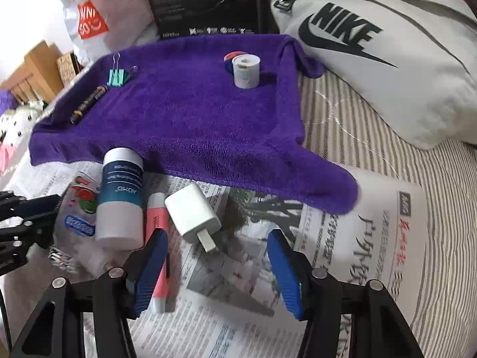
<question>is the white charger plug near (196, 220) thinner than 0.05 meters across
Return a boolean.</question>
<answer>True</answer>
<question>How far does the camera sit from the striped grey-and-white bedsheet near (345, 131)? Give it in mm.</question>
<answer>Somewhere near 169 millimeters.</answer>
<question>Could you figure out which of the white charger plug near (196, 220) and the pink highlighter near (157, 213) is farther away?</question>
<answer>That would be the pink highlighter.</answer>
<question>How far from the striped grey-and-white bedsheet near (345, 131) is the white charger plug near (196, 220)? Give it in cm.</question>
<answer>My estimate is 16.4 centimeters.</answer>
